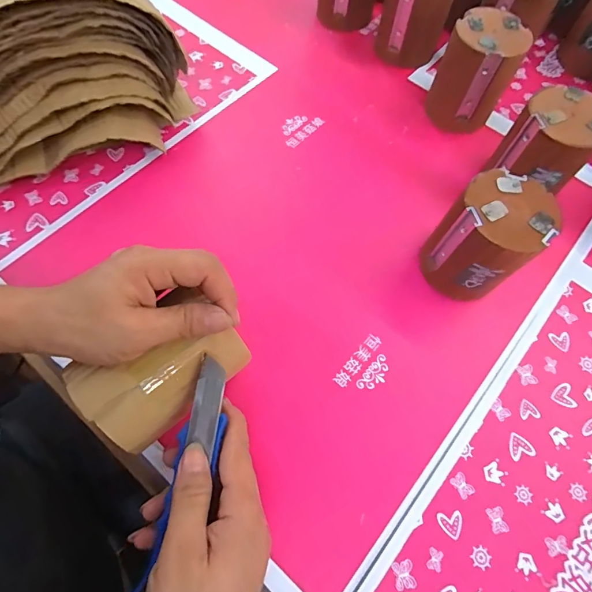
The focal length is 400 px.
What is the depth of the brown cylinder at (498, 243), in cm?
35.6
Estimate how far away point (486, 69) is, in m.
0.414
